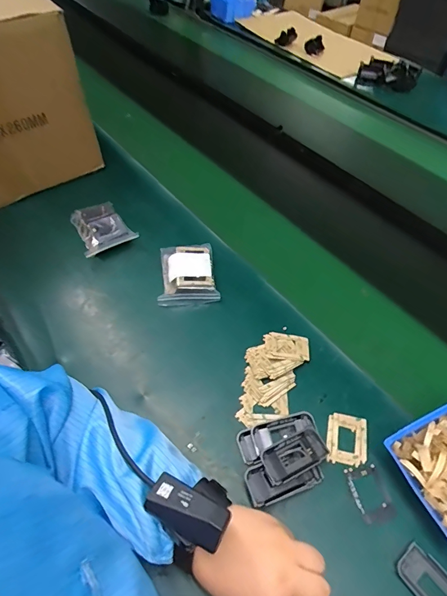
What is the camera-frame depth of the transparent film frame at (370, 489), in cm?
41.0
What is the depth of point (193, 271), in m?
0.560
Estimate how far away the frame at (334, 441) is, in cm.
44.6
